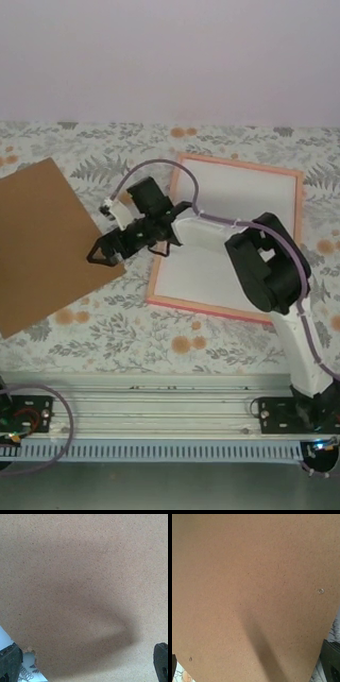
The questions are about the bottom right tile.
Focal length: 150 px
Query: Operator question: how far should I jog the arm left/right and up/down to center on the board @ (246, 578) in centimeters?
Result: 0.2 cm to the left, 2.8 cm up
